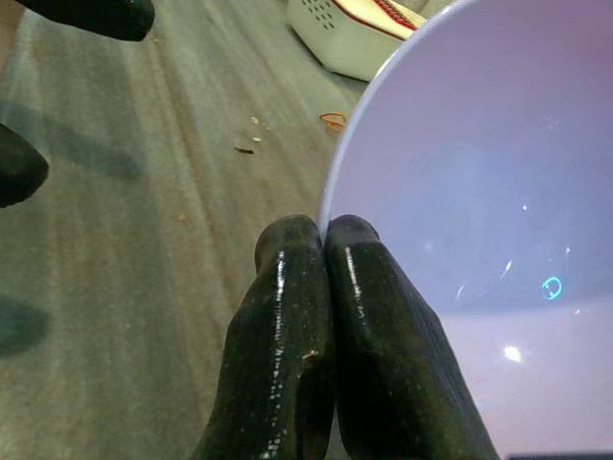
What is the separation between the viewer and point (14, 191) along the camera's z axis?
93 millimetres

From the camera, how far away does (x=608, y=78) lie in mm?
121

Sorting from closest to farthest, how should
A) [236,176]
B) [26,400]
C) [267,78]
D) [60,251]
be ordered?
[26,400] → [60,251] → [236,176] → [267,78]

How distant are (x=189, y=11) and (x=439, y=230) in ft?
0.810

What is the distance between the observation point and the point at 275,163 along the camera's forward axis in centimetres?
21.0

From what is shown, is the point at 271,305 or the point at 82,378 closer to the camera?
the point at 271,305

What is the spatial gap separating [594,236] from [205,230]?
142 millimetres

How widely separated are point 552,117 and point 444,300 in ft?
0.227

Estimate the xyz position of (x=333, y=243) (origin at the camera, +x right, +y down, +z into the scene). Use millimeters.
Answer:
(5, 3, 80)

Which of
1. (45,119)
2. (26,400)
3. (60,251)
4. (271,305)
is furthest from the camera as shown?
(45,119)

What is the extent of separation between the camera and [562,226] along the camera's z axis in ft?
0.477

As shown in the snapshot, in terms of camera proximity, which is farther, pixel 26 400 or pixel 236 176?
pixel 236 176

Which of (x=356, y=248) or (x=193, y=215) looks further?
(x=193, y=215)

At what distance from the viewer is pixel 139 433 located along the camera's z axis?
10.4 centimetres

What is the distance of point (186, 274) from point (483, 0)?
0.116 metres

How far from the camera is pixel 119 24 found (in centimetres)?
14.5

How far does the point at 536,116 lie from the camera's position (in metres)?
0.130

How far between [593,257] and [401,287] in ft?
0.388

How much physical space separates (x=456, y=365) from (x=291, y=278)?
29mm

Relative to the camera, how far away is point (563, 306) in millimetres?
150

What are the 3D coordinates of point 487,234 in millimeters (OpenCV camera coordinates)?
(63, 1, 142)

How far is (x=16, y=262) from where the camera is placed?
0.384ft

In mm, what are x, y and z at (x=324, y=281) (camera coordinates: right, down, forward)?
(3, 9, 70)
